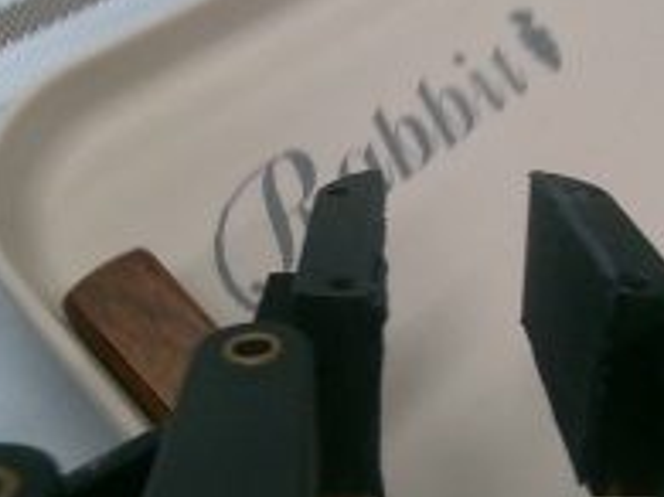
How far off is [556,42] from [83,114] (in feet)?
0.355

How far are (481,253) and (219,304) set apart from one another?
50 millimetres

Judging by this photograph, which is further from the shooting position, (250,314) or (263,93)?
(263,93)

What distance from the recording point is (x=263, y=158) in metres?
0.150

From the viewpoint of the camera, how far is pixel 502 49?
0.170m

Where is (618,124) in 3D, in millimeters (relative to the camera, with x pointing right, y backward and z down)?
(64, -161, -28)

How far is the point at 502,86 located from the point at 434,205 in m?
0.038

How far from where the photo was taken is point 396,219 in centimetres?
14.5

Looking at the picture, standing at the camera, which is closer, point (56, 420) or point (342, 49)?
point (56, 420)

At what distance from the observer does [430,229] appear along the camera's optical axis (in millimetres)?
144

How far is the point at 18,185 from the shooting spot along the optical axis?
136mm

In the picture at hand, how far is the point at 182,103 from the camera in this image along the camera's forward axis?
15.5cm

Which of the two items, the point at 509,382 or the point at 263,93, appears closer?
the point at 509,382

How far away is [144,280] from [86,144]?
0.041 metres

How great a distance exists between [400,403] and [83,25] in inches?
4.36

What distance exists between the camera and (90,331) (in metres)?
0.117

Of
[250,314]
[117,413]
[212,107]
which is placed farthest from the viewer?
[212,107]

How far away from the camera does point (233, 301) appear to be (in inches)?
5.24

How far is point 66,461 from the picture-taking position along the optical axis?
0.120m

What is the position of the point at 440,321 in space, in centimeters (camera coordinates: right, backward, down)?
(2.0, -13.4, 1.3)

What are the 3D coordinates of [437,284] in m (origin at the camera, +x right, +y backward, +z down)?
(0.020, -0.138, 0.007)

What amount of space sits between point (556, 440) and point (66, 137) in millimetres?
106

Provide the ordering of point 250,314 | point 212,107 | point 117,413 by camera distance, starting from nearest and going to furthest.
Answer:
point 117,413, point 250,314, point 212,107
